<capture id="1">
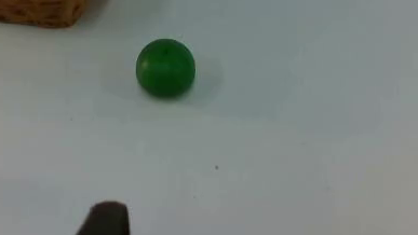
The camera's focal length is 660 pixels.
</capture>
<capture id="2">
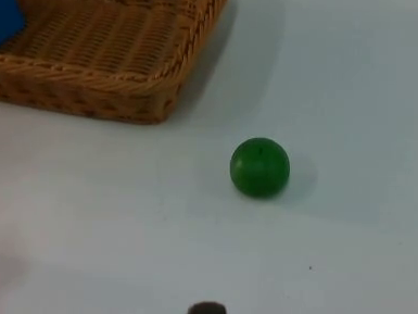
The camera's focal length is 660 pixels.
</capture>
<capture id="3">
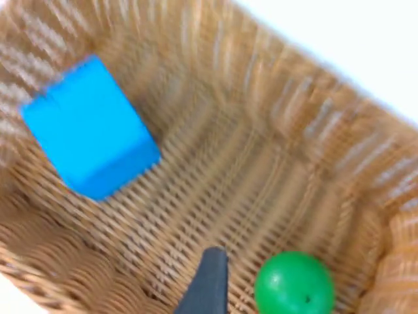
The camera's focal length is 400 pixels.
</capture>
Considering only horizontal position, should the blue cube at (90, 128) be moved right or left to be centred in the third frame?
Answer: Right.
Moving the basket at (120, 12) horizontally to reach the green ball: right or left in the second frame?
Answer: Right.
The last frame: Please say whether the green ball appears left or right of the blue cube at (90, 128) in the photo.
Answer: Right.
